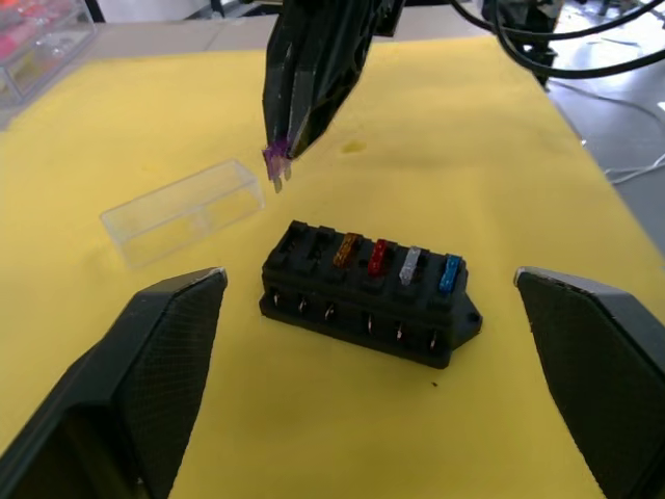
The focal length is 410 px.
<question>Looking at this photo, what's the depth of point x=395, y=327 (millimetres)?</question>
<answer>187 millimetres</answer>
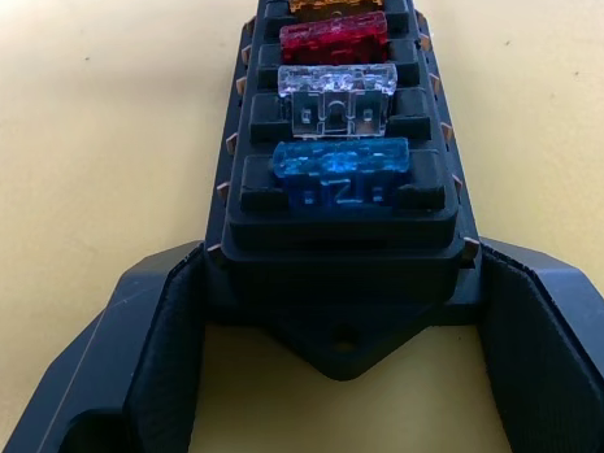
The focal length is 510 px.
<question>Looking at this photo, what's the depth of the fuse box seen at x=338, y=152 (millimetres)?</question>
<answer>83 millimetres</answer>
